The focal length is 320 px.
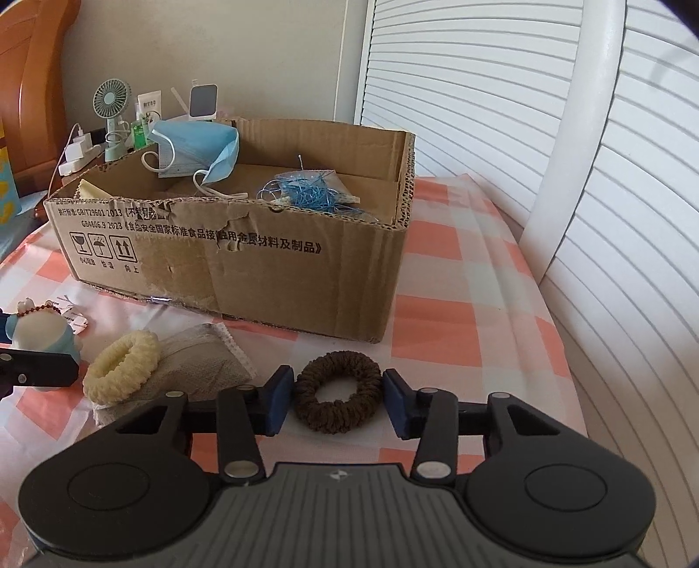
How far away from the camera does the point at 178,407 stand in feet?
0.259

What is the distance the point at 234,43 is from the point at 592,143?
0.914 meters

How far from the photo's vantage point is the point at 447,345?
0.191 metres

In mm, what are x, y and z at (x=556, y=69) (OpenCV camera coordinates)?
(247, -261, 234)

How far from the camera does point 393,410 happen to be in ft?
0.380

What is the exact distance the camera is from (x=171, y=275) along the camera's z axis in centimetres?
17.9

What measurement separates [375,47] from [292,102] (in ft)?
0.988

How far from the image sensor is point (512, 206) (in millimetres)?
370

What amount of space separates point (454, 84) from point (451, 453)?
56.2 centimetres

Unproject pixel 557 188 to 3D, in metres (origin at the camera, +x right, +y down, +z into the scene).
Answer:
(0.216, -0.109, 0.253)

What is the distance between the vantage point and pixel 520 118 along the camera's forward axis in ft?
1.043

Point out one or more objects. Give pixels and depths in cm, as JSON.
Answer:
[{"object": "grey sachet", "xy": [205, 362], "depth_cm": 14.5}, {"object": "brown scrunchie", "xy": [337, 390], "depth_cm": 15.1}]

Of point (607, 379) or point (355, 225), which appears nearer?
point (355, 225)

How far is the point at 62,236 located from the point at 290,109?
866 millimetres

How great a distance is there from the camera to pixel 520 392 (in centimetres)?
16.6

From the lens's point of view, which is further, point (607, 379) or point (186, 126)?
point (186, 126)

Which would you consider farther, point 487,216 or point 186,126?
point 487,216

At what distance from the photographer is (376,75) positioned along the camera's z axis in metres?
0.704
